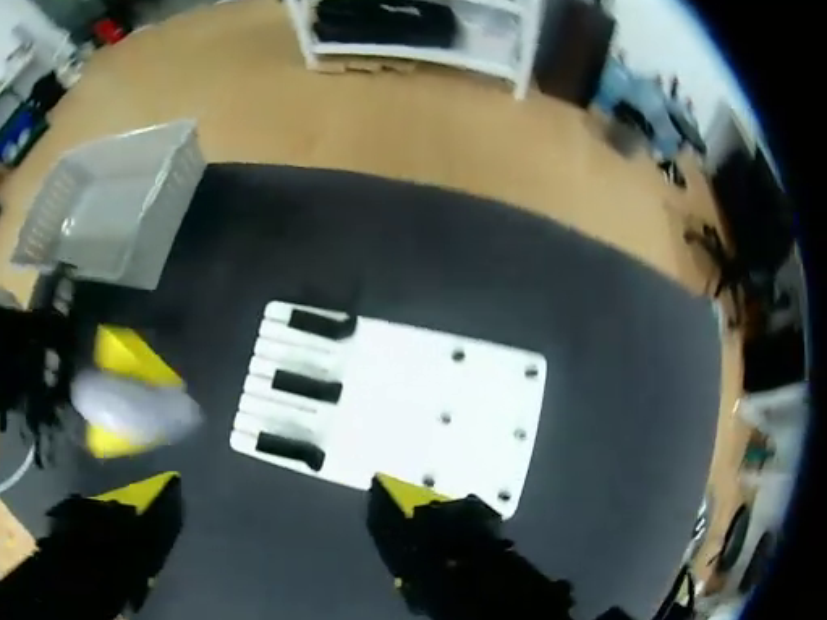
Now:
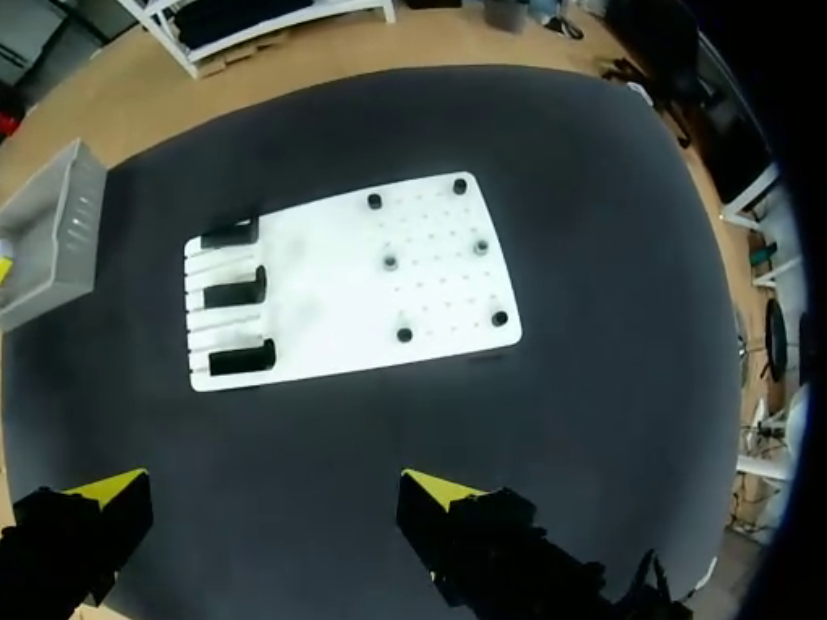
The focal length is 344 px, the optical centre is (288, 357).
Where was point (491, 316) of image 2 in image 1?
[499, 492]
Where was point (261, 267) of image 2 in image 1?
[339, 379]
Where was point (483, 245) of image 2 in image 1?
[522, 433]
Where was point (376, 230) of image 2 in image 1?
[448, 382]
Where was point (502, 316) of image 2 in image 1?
[507, 495]
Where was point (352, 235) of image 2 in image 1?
[427, 378]
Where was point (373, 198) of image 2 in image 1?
[458, 352]
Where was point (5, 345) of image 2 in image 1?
[40, 284]
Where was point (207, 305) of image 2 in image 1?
[275, 385]
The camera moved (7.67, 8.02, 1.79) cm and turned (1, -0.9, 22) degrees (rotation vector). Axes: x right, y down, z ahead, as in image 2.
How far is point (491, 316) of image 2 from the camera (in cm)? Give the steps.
Same point in image 1: (499, 492)
Lens distortion: too large to triangulate
Depth ≈ 23.8 cm
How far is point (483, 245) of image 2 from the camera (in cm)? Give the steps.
Same point in image 1: (522, 433)
Lens distortion: too large to triangulate
Depth ≈ 23.9 cm
